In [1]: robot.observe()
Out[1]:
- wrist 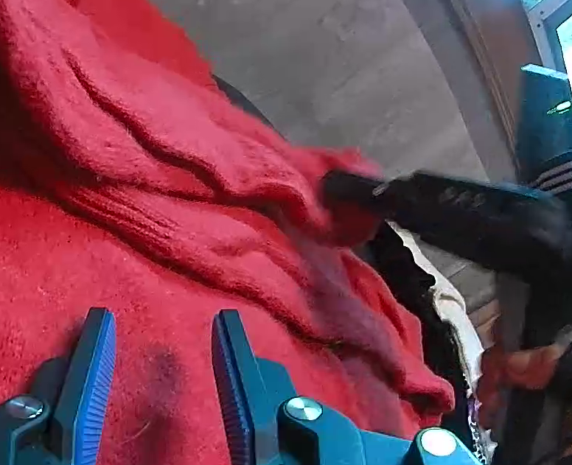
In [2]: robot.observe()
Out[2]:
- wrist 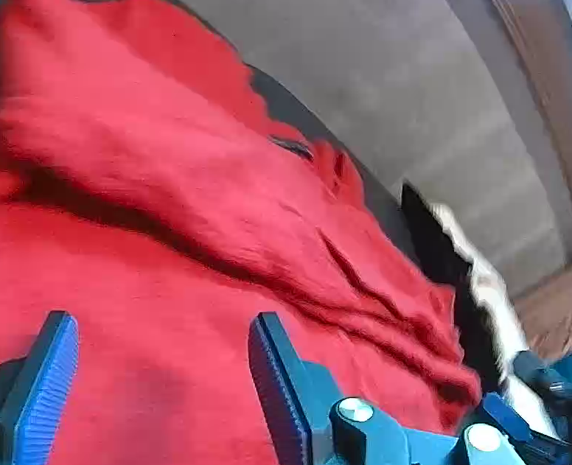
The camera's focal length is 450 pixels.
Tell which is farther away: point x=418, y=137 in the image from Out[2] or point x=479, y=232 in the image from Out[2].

Point x=479, y=232 in the image from Out[2].

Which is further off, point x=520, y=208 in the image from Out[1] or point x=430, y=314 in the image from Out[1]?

Point x=430, y=314 in the image from Out[1].

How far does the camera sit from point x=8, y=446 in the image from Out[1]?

6.1 cm.

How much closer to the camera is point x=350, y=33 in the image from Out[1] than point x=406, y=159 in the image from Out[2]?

17.1 cm.

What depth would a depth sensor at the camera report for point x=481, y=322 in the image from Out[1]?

104.6 cm.

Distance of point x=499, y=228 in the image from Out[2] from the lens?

87.2 cm.

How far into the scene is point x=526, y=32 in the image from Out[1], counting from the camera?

62.9 cm.

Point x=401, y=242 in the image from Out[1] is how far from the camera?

64.2 cm.

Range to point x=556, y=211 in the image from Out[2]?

86.3 cm.

